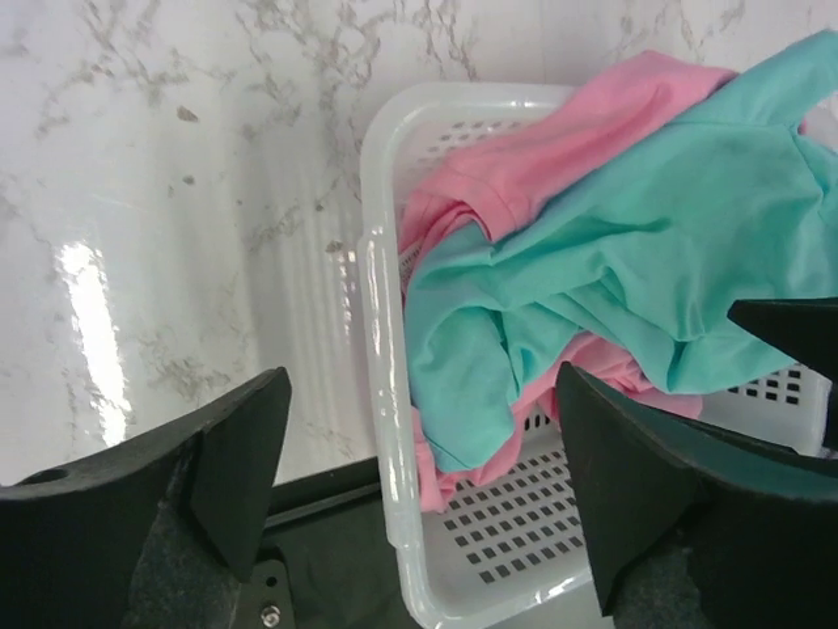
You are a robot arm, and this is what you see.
Work out how far left or right the teal cloth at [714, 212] is from the claw. Give it in m. Format: JSON Count left as positive.
=> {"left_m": -0.194}
